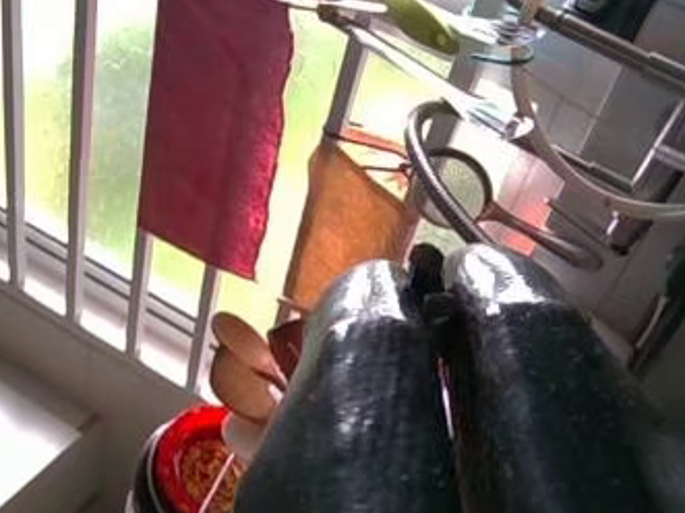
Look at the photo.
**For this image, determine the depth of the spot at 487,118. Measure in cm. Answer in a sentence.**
The distance from the camera to the spot at 487,118 is 65.8 cm.

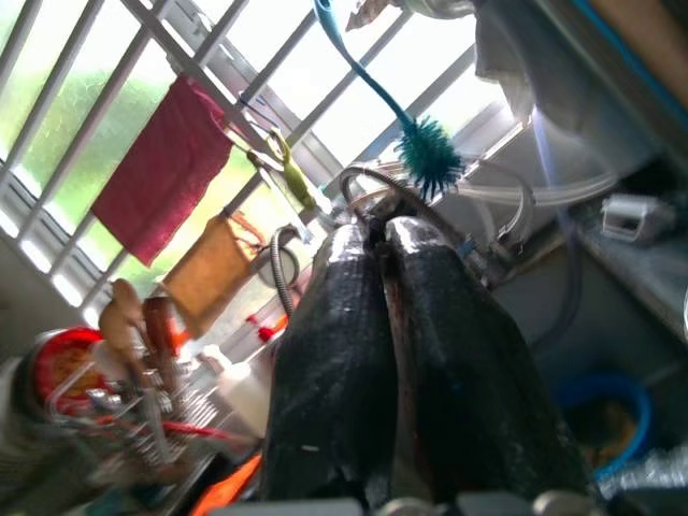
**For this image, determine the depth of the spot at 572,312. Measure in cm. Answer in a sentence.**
The distance from the camera to the spot at 572,312 is 53.1 cm.

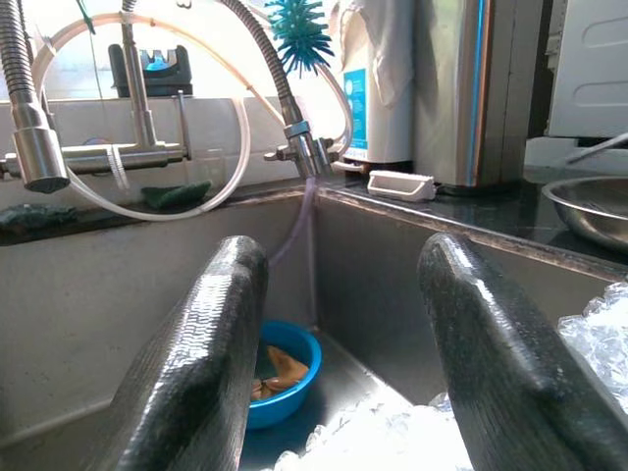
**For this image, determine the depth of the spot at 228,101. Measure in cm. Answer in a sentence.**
The distance from the camera to the spot at 228,101 is 51.6 cm.

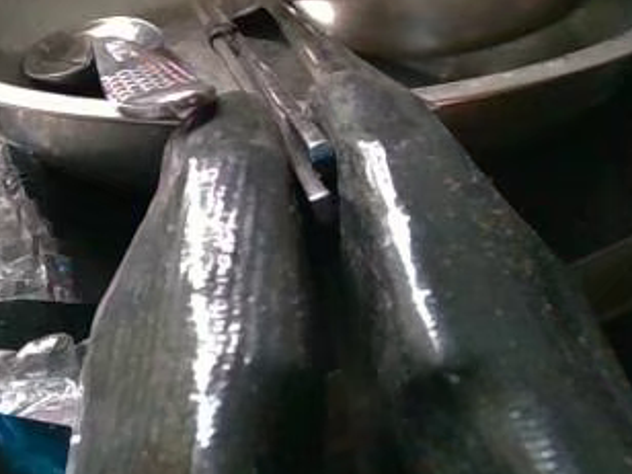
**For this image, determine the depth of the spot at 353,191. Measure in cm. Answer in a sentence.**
The distance from the camera to the spot at 353,191 is 7.1 cm.

